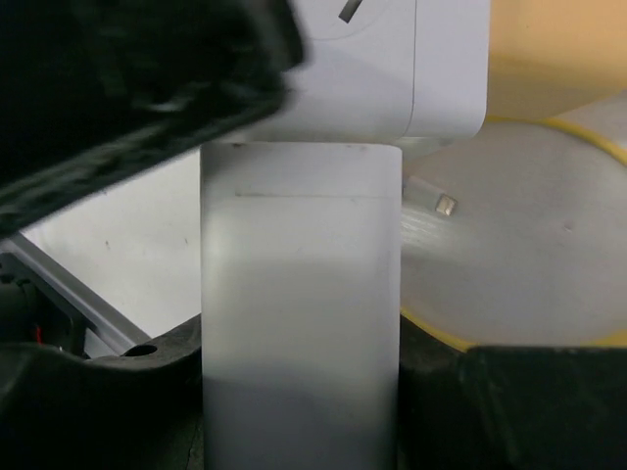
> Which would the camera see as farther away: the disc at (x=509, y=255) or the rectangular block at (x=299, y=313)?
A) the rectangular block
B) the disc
B
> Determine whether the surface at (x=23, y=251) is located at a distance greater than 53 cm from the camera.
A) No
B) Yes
A
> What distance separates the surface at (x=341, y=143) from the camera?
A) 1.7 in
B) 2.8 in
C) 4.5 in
B
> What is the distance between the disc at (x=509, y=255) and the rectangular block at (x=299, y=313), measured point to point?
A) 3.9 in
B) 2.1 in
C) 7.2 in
A
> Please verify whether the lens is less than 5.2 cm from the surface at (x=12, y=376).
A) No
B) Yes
B
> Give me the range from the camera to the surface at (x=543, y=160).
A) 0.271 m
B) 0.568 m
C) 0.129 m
C
